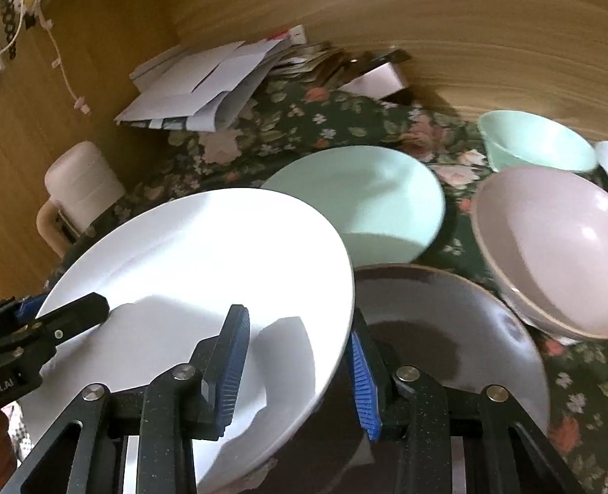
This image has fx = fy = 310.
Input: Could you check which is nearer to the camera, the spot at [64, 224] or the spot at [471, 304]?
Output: the spot at [471, 304]
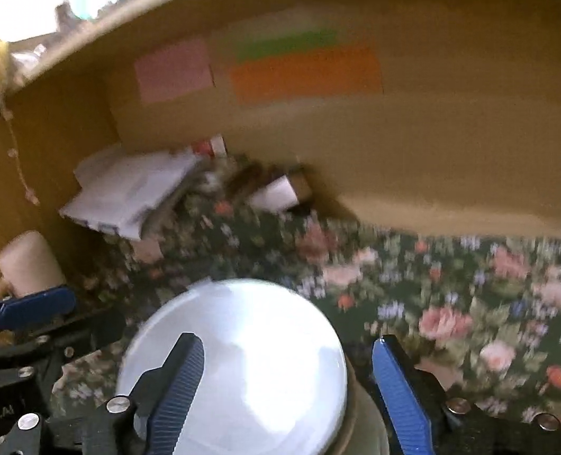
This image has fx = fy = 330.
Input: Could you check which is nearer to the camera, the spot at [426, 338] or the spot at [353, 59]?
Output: the spot at [426, 338]
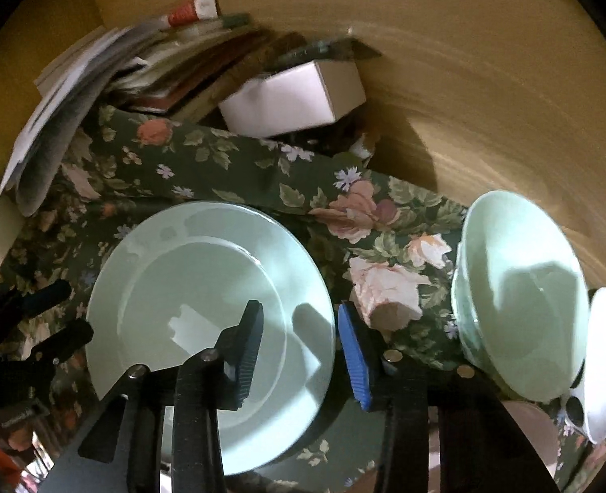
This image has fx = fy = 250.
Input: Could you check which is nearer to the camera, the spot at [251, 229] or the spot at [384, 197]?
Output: the spot at [384, 197]
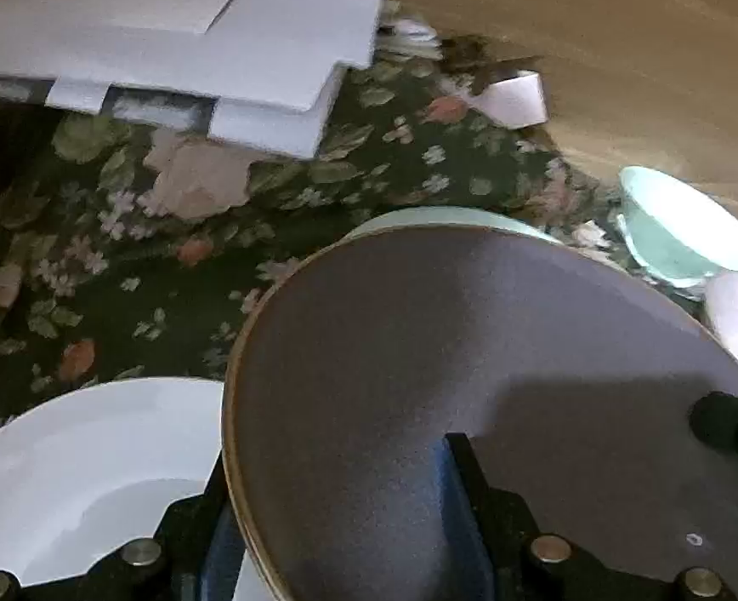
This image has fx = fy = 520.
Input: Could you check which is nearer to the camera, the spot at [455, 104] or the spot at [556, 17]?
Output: the spot at [455, 104]
